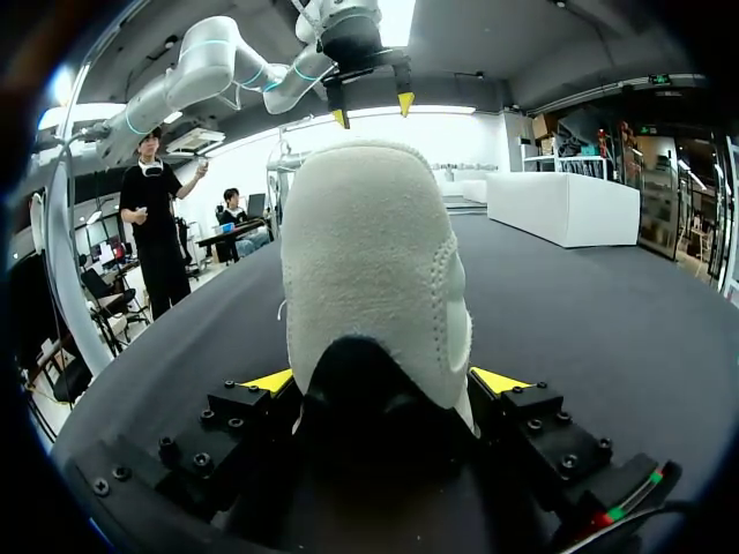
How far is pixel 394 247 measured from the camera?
0.218ft

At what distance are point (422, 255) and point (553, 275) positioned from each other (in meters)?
0.279

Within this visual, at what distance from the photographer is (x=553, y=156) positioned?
2.872m

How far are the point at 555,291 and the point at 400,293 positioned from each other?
0.236 m

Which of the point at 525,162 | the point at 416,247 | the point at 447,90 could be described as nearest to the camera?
the point at 416,247

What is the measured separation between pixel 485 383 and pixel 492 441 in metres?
0.026

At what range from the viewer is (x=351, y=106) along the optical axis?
371.4 cm

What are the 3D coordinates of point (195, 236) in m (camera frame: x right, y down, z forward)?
(-4.301, -1.084, 4.147)

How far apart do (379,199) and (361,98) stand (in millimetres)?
5048

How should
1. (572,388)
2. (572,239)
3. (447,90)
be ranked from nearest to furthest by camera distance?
(572,388) < (572,239) < (447,90)

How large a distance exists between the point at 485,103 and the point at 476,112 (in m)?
0.303

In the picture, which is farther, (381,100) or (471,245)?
(381,100)

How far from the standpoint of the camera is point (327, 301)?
69 millimetres

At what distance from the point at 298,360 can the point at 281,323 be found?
15.4 cm

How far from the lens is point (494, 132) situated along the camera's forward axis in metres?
3.901

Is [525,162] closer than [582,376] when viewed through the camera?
No

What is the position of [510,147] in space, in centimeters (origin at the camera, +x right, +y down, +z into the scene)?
(251.6, -277.5, 387.6)

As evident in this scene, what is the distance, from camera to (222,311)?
0.246 meters

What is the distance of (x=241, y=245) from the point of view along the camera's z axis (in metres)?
1.932

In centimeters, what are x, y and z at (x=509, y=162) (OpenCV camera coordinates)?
(247.3, -245.1, 397.8)

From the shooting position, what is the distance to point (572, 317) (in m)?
0.169

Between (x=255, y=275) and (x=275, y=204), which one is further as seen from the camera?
(x=275, y=204)

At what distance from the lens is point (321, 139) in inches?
159.61
